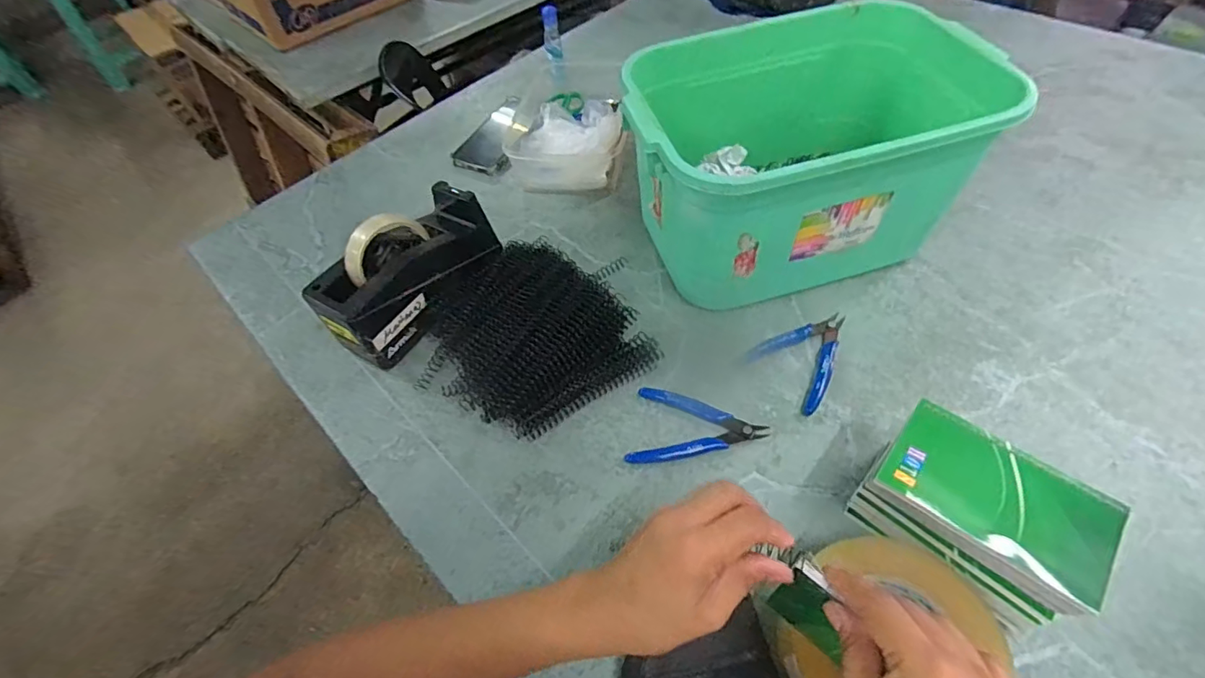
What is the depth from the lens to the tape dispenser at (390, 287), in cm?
55.8
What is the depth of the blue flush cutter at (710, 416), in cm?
48.4
